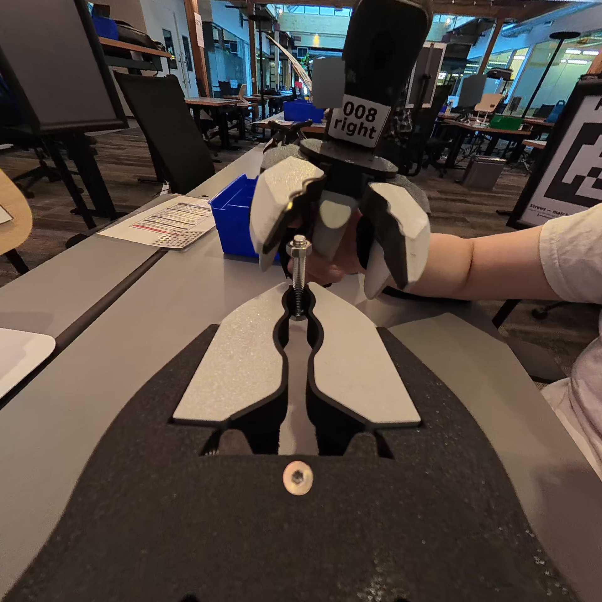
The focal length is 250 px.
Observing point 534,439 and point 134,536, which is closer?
point 134,536

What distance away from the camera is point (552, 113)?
13.682 ft

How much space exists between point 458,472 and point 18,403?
377mm

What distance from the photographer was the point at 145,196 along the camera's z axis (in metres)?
2.676

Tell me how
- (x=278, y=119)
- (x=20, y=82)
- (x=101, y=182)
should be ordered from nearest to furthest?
(x=20, y=82)
(x=101, y=182)
(x=278, y=119)

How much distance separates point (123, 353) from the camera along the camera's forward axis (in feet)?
1.000

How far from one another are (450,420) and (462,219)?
126.12 inches

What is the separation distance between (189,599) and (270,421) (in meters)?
0.037

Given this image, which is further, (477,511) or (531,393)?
(531,393)

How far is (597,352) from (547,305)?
1.792m

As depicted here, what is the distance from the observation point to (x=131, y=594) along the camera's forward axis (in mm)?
36

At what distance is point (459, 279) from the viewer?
36.2cm

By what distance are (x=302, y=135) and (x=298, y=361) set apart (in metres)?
1.529

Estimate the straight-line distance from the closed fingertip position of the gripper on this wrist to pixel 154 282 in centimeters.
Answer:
36.5

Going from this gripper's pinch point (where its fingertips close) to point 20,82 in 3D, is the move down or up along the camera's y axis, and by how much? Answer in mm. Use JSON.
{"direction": "up", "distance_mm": 466}

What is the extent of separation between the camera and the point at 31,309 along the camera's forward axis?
0.351 metres

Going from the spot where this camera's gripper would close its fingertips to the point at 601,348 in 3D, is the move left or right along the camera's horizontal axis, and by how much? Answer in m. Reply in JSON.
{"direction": "right", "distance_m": 0.353}

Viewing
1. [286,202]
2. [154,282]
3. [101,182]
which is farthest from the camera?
[101,182]

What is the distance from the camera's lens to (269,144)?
1.416 metres

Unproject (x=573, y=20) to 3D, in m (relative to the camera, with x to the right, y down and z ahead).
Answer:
(4.927, -5.062, 4.564)

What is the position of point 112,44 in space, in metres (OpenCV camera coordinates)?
(-1.252, -1.701, 1.676)

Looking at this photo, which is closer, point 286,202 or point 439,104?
point 286,202

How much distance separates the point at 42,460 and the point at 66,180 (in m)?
1.931

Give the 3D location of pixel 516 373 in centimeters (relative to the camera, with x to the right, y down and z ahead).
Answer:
(27.5, 9.3, 32.2)

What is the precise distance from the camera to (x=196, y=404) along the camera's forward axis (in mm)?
67

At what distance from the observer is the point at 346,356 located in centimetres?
8.3

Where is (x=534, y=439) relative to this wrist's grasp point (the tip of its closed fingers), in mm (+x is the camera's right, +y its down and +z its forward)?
(240, 150, 114)
